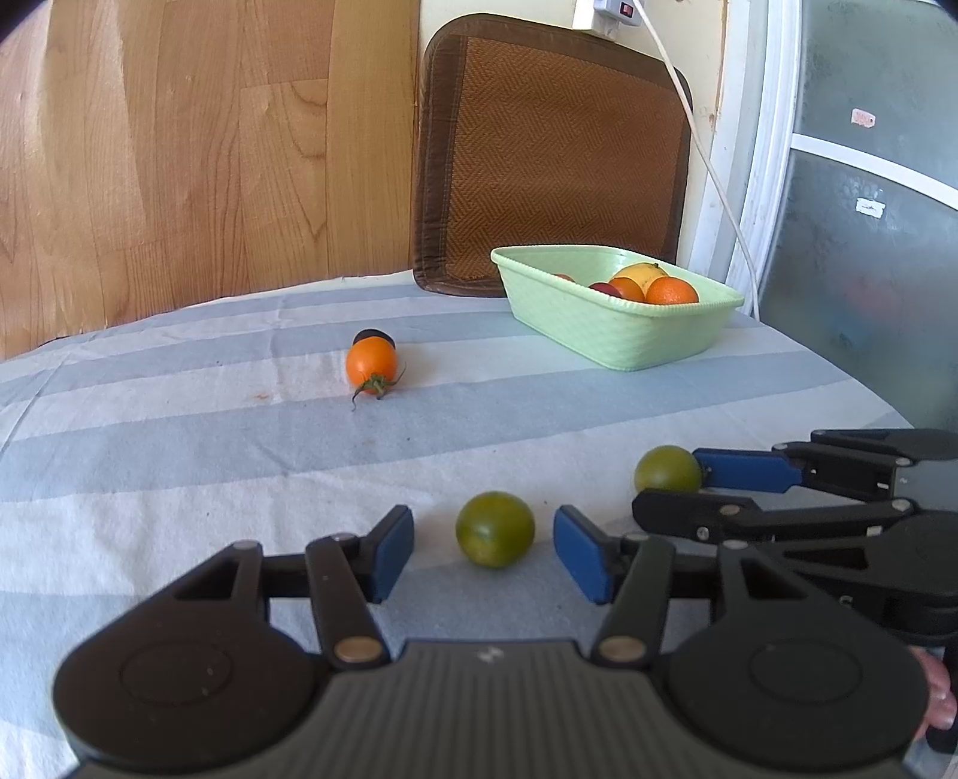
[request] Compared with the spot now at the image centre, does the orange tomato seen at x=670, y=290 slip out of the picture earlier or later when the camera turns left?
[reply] Earlier.
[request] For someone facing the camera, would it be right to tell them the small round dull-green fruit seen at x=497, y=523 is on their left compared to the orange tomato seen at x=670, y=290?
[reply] No.
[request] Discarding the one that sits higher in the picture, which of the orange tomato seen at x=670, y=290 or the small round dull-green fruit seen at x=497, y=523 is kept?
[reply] The small round dull-green fruit.
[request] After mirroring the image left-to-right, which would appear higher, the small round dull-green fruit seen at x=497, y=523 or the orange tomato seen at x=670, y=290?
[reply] The orange tomato.
